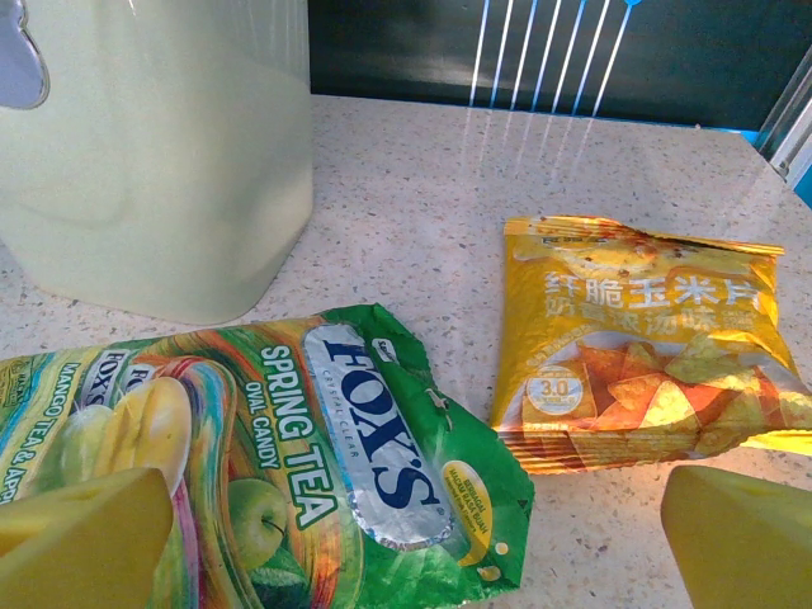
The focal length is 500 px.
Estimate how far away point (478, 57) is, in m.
0.41
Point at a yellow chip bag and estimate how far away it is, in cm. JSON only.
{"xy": [636, 343], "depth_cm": 20.0}
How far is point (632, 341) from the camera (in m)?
0.20
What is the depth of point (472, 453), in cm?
16.6
